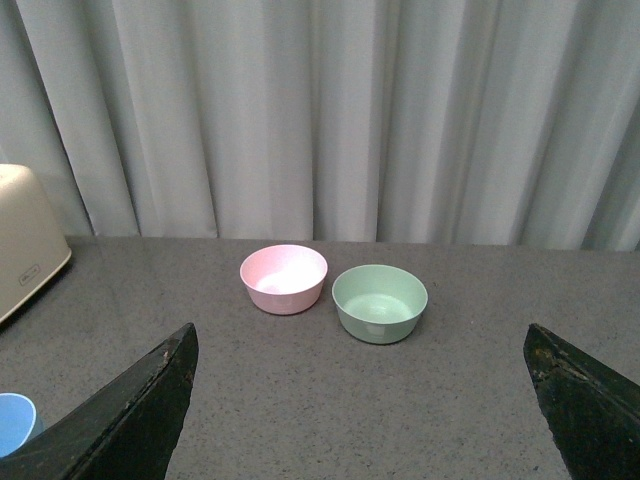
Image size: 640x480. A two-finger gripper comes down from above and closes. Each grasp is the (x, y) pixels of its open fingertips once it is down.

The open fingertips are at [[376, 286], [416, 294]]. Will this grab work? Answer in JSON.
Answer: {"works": false, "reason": "finger_hits_object"}

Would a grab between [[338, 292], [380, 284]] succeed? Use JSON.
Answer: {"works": false, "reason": "too_narrow"}

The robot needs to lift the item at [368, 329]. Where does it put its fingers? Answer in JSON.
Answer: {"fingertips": [[391, 312], [443, 320]]}

